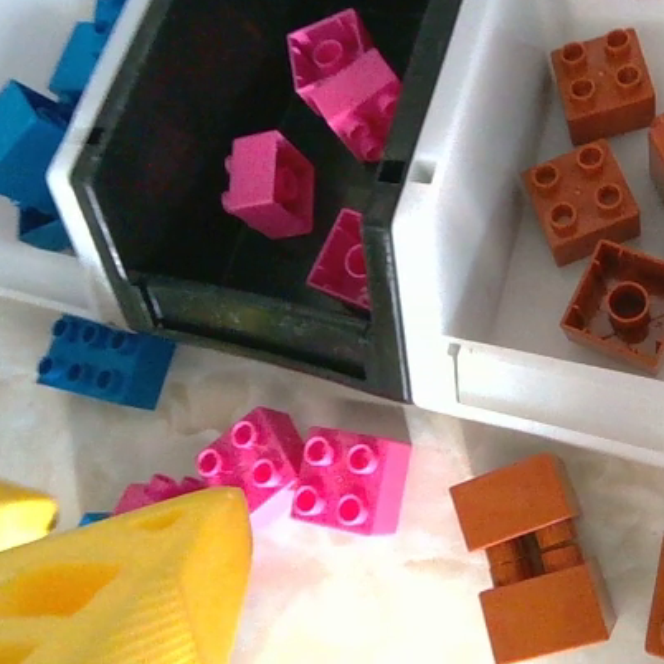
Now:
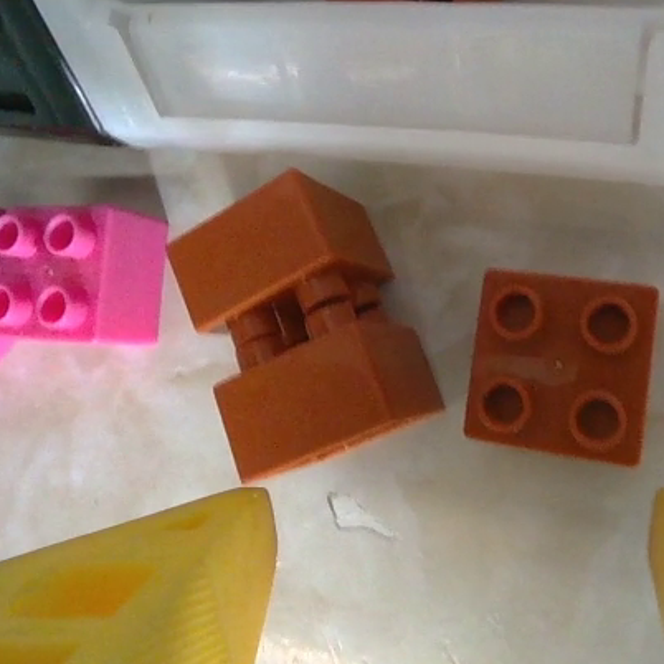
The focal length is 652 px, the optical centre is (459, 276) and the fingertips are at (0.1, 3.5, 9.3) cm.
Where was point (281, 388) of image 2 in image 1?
[527, 603]
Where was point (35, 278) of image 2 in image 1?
[327, 481]
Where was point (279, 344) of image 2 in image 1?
[522, 567]
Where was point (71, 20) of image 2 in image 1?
[426, 345]
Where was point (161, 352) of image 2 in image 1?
[397, 542]
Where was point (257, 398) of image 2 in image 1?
[510, 607]
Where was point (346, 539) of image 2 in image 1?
out of view
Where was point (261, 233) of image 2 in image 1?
[520, 494]
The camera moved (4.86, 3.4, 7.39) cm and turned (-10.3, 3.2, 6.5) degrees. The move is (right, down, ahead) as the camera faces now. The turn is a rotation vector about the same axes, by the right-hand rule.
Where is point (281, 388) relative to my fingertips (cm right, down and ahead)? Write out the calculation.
Match in image 1: (527, 603)
Lens distortion: small
With the camera's turn undone = (527, 603) rotated by (10.3, -3.2, -6.5) degrees = (515, 459)
Shift in x = 515 - 281 = 234 px
Pixels from centre = 515 - 459 = 56 px
Depth = (focal length * move right - pixels from centre * move ahead) / shift = (652 * 4.86 - 56 * 7.39) / 234 = (3168.72 - 413.84) / 234 = 2754.88 / 234 = 11.8 cm
Right of the camera = (x - centre x) * depth / focal length = (281 - 459) * 11.8 / 652 = -3.2 cm
Down from the camera = (y - centre y) * depth / focal length = (388 - 276) * 11.8 / 652 = 2.0 cm
From the fingertips = (right, down, depth) - fingertips = (-3.2, 2.0, 11.8) - (0.1, 3.5, 9.3) = (-3.3, -1.5, 2.5) cm
Between the fingers? no
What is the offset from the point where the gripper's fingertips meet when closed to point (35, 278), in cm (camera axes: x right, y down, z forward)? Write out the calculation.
Match in image 1: (327, 481)
Lens distortion: small
With the camera's turn undone = (327, 481) rotated by (10.3, -3.2, -6.5) degrees = (312, 375)
Shift in x = 312 - 35 = 277 px
Pixels from centre = 312 - 459 = -147 px
Depth = (focal length * move right - pixels from centre * move ahead) / shift = (652 * 4.86 - (-147) * 7.39) / 277 = (3168.72 - (-1086.33)) / 277 = 4255.05 / 277 = 15.4 cm
Right of the camera = (x - centre x) * depth / focal length = (35 - 459) * 15.4 / 652 = -10.0 cm
Down from the camera = (y - centre y) * depth / focal length = (278 - 276) * 15.4 / 652 = 0.0 cm
From the fingertips = (right, down, depth) - fingertips = (-10.0, 0.0, 15.4) - (0.1, 3.5, 9.3) = (-10.1, -3.5, 6.1) cm
Between the fingers? no
